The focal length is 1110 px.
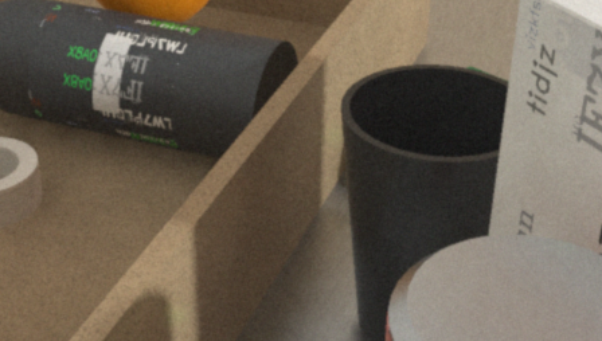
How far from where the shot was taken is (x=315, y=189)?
48.7cm

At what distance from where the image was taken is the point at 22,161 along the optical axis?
490mm

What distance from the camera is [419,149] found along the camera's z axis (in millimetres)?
427

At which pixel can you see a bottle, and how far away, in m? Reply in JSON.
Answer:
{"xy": [90, 66], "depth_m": 0.509}

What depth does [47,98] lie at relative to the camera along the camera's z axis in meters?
0.522

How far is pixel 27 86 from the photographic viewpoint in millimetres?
523

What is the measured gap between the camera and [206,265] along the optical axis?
14.89 inches

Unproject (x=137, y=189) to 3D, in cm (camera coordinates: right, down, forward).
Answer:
(-7.5, 0.9, 50.6)

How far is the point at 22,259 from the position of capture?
460 mm

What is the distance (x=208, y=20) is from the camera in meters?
0.661

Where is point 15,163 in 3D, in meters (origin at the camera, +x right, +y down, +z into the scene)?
(-0.130, -0.003, 0.500)
